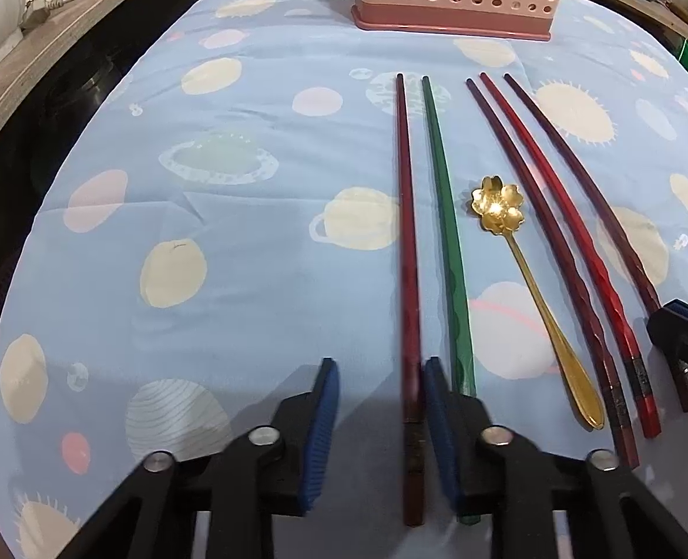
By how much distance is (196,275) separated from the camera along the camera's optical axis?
149 mm

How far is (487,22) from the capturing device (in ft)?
0.757

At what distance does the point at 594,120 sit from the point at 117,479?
341 mm

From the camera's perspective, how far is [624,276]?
14.0 cm

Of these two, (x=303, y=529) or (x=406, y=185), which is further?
(x=406, y=185)

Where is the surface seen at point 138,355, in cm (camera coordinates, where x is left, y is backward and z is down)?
(8.8, -13.4, 3.2)

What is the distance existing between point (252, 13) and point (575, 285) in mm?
346

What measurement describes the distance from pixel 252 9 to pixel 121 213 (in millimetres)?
255

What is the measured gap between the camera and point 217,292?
0.145m

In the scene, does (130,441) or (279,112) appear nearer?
(130,441)

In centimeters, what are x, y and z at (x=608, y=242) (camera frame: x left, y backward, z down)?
(-13.5, -14.9, -1.9)

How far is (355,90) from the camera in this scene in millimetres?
201

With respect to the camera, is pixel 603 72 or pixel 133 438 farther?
pixel 603 72

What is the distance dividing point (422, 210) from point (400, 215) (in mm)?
11

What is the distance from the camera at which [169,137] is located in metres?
0.190

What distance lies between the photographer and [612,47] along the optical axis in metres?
0.254

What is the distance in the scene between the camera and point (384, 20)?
0.235m

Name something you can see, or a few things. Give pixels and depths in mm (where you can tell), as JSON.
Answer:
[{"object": "wooden counter", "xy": [26, 68]}, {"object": "green chopstick", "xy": [446, 221], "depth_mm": 154}, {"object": "gold flower spoon", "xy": [530, 292], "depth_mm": 140}]
